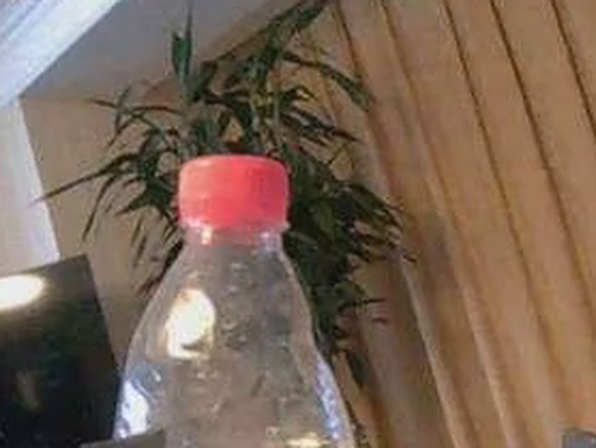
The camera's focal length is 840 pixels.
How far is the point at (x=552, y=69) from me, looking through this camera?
2.37 m

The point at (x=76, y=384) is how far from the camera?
2.47 m

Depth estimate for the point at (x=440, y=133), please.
2.64 m

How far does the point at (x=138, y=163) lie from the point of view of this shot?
2.27 m

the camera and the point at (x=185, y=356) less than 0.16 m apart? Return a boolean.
false

